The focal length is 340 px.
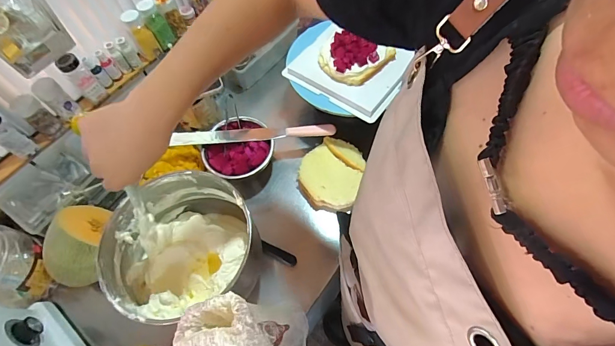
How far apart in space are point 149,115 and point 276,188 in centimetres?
43.0

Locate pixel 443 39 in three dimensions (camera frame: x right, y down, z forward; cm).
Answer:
(9.6, -9.5, 24.2)

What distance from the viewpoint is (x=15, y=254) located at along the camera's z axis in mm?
678

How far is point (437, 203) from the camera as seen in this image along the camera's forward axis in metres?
0.229

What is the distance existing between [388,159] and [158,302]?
411 millimetres

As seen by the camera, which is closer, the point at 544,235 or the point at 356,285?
the point at 544,235

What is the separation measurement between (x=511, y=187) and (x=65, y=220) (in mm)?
694

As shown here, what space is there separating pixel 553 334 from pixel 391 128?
0.174 m

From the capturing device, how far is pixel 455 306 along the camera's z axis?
0.736 feet

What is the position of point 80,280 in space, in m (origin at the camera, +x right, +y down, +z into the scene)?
(-0.416, 0.197, 0.625)

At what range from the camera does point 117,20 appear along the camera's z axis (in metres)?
0.703

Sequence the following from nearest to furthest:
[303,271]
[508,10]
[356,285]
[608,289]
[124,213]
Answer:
[608,289]
[508,10]
[356,285]
[124,213]
[303,271]

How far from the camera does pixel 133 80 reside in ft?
2.559

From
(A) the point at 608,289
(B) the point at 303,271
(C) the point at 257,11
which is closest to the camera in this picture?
(A) the point at 608,289

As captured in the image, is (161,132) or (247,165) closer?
(161,132)

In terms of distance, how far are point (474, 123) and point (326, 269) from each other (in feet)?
1.819

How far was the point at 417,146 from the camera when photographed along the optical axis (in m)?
0.247

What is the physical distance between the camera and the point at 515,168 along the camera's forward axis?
197 mm

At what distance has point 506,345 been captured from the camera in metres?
0.196

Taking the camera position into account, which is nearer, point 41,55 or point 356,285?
point 356,285

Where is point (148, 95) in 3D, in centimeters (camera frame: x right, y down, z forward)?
(-17.0, -8.2, 36.2)

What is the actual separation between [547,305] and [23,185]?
871 millimetres

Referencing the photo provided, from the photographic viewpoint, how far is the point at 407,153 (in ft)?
0.851
